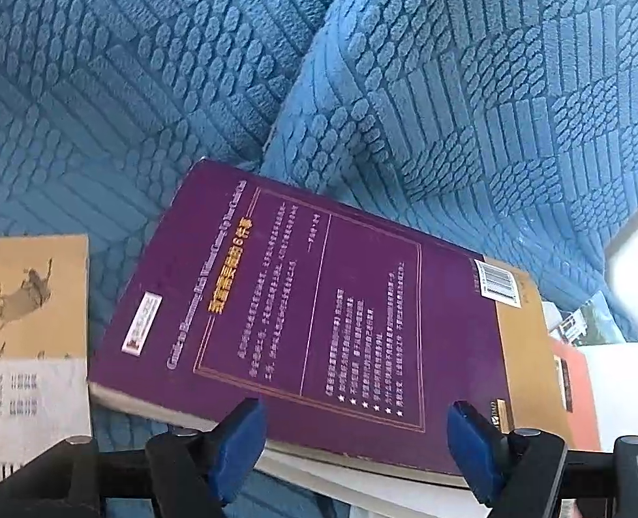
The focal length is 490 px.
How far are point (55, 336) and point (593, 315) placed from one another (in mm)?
366

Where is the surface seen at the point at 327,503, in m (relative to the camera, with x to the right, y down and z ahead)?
(0.002, 0.098, 0.179)

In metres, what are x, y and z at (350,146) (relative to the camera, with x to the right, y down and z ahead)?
(0.018, -0.066, 0.284)

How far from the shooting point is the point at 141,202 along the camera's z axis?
0.778 feet

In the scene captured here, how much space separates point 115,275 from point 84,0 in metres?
0.148

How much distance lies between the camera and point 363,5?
217 mm

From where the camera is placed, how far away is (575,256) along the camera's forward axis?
0.410m

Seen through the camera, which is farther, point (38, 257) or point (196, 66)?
point (196, 66)

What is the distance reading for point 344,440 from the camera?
0.178m

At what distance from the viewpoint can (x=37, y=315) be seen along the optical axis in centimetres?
17.4

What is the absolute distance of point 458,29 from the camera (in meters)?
0.243

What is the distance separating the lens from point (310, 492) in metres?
0.180

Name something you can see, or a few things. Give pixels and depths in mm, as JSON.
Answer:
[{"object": "purple book", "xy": [323, 330], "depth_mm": 211}, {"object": "blue sofa", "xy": [493, 76], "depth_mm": 279}]

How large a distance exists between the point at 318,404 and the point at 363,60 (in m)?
0.172

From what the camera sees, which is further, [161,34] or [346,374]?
[161,34]

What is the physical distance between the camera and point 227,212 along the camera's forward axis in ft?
0.786

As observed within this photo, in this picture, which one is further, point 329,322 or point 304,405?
point 329,322

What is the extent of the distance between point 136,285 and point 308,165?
0.130 meters
